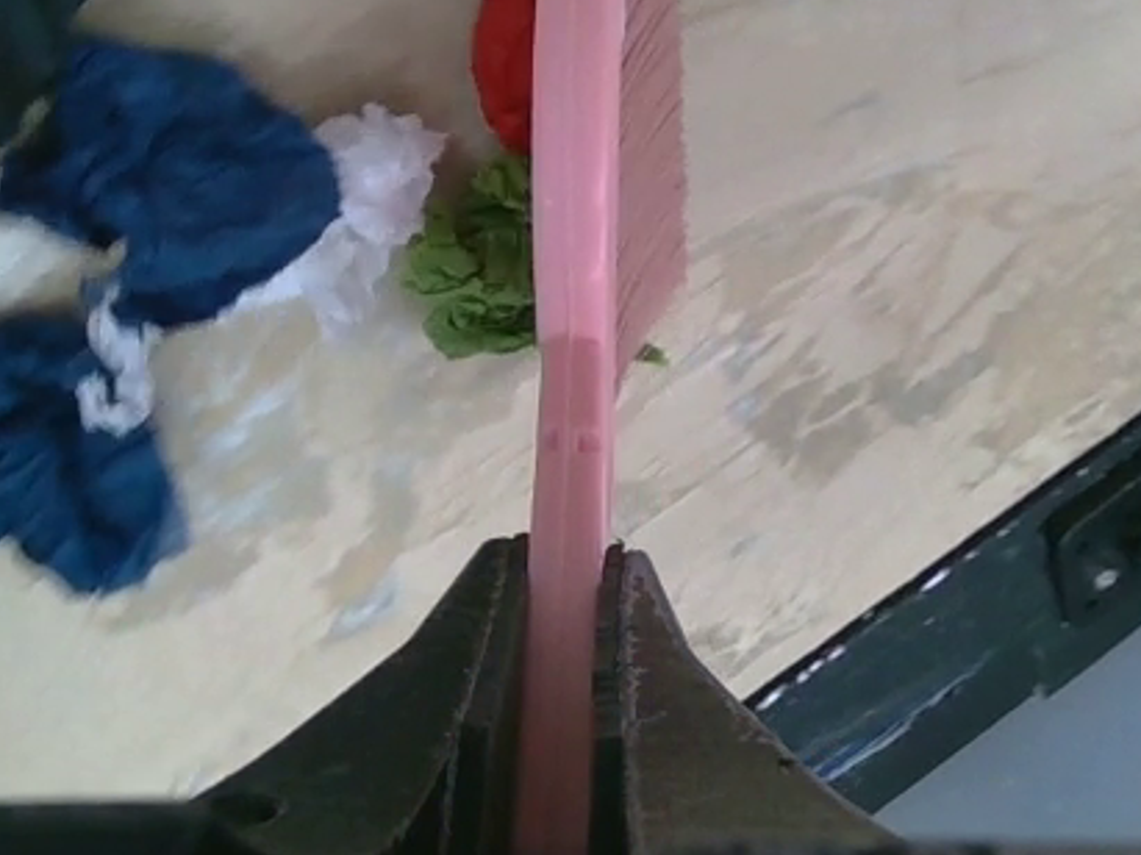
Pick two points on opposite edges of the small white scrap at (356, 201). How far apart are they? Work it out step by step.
True size ≈ 4.3 cm
Edges: (311, 308), (394, 114)
Size in pixels = √((394 − 311)² + (308 − 114)²) = 211 px
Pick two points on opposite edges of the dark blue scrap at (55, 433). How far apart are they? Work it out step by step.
True size ≈ 4.9 cm
Edges: (53, 569), (58, 317)
Size in pixels = √((58 − 53)² + (569 − 317)²) = 252 px
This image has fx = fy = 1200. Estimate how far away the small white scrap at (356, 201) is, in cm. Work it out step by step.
Distance = focal length × true size / size in pixels = 1200 × 4.3 / 211 = 24.5 cm
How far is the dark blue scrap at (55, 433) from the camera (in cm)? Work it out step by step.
Distance = focal length × true size / size in pixels = 1200 × 4.9 / 252 = 23.3 cm
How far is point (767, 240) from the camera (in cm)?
29.3
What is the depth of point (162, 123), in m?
0.20
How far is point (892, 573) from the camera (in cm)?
40.3
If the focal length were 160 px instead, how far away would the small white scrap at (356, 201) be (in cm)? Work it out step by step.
Distance = focal length × true size / size in pixels = 160 × 4.3 / 211 = 3.3 cm
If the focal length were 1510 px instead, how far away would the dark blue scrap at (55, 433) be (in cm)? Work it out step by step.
Distance = focal length × true size / size in pixels = 1510 × 4.9 / 252 = 29.4 cm
